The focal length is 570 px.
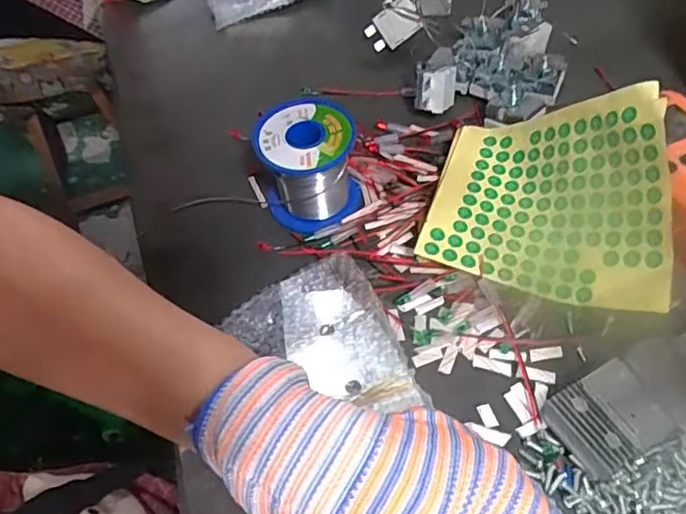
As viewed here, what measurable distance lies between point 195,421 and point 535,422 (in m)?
0.191

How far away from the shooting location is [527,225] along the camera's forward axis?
0.372 meters

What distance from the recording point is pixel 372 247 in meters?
0.385

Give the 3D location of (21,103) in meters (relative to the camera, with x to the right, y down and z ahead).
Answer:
(-0.596, -0.285, 1.085)

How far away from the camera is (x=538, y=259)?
1.172ft

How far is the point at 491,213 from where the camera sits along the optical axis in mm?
376

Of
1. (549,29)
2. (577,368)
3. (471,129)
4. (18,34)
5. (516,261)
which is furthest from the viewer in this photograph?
(18,34)

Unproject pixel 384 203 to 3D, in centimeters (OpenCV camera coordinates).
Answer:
(3.0, -3.8, 40.4)

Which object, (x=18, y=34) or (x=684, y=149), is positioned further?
(x=18, y=34)

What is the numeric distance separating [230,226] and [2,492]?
0.226m

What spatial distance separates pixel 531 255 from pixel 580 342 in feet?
0.205

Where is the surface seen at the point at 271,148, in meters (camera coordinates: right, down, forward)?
(-0.045, -0.069, 0.364)

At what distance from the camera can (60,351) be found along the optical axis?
240 mm

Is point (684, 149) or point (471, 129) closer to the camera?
point (684, 149)

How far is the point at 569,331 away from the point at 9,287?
291 millimetres

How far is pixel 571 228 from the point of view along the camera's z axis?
0.358 meters

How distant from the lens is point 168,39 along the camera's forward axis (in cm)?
58.8

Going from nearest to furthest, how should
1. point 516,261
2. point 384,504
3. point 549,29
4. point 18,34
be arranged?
point 384,504
point 516,261
point 549,29
point 18,34

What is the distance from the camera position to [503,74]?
0.443 m

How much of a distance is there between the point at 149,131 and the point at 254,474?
16.39 inches

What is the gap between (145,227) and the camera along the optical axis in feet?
1.369

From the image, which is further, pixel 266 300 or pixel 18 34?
pixel 18 34

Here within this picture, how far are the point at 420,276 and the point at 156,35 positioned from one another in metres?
0.409
